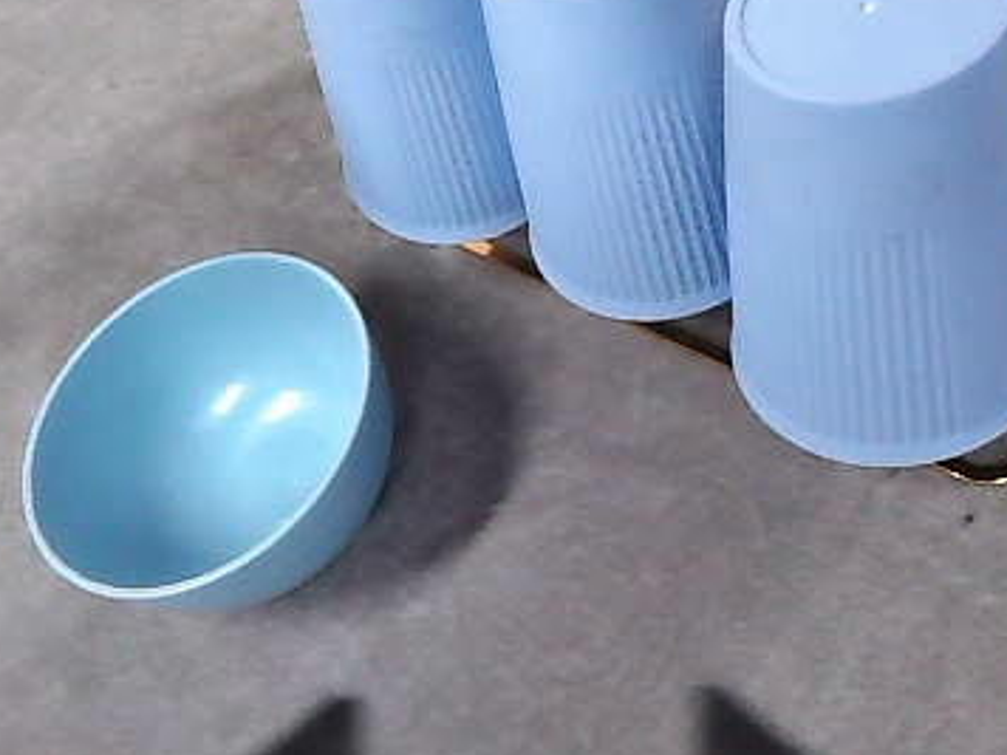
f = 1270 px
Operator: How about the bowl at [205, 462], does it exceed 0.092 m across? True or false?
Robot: true
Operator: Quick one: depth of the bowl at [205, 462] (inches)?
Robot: 17.2
